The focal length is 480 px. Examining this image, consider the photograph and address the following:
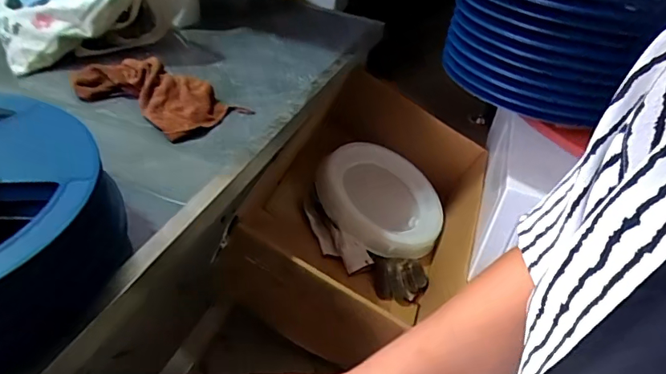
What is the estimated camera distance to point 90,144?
48.4cm

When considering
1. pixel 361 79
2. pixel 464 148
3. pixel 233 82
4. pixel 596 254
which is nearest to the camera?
pixel 596 254

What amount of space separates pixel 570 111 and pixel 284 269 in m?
0.489

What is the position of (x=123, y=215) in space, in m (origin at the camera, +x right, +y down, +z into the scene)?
(-0.242, 0.033, 0.552)

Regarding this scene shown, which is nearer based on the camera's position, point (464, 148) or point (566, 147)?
point (566, 147)

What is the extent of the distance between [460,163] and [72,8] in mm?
927

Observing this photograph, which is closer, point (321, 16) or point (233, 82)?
point (233, 82)

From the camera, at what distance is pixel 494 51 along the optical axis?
2.238 feet

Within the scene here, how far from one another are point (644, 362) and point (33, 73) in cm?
89.7

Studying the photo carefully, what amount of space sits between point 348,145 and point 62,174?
817 millimetres

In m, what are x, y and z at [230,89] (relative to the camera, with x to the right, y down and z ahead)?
(-0.181, -0.172, 0.846)

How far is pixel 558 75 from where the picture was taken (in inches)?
25.43

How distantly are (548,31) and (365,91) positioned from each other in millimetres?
562

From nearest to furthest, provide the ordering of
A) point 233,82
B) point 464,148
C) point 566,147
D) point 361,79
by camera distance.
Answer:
point 566,147
point 233,82
point 361,79
point 464,148

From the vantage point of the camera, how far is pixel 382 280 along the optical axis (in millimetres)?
1031

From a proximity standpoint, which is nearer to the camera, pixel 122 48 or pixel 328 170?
pixel 122 48

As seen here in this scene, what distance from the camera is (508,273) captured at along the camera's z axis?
35.5 cm

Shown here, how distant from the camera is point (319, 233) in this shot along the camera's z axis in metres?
1.042

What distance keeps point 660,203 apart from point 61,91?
2.936 ft

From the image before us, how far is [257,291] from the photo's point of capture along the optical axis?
2.767 feet

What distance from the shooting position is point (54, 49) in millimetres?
824

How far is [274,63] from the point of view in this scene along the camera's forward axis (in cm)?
91.2

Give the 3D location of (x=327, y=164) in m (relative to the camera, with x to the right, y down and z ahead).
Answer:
(-0.013, -0.055, 1.157)
